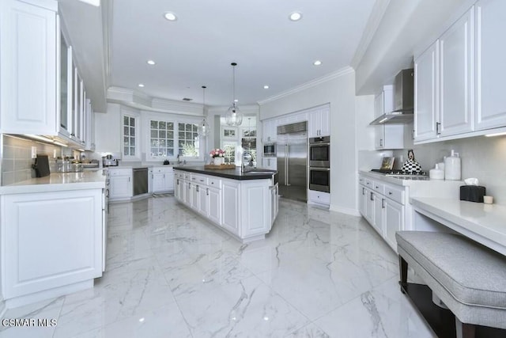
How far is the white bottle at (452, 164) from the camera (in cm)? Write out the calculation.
Opposite edges: (452, 149), (453, 180)
Physical size ≈ 30.5 cm
Size in pixels = sqrt((453 - 452)^2 + (180 - 149)^2) = 31 px
Focal length ≈ 220 px
Distance from the camera = focal length * physical size / size in pixels = 220 * 30.5 / 31 = 216.5 cm
